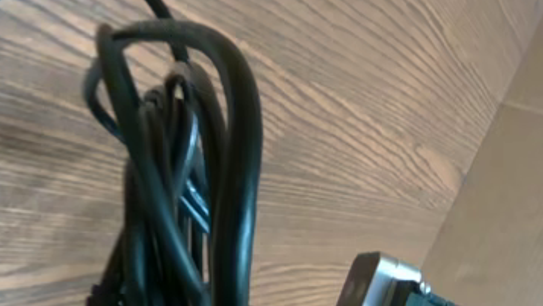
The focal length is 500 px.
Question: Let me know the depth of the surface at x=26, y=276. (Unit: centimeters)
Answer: 26.3 centimeters.

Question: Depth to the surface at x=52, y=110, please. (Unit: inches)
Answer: 9.5 inches.

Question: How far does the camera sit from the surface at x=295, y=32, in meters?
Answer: 0.364 meters.

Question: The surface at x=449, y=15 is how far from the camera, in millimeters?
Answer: 553 millimeters.

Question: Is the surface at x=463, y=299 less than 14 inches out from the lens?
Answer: No.

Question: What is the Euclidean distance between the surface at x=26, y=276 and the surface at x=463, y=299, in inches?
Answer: 28.4 inches.

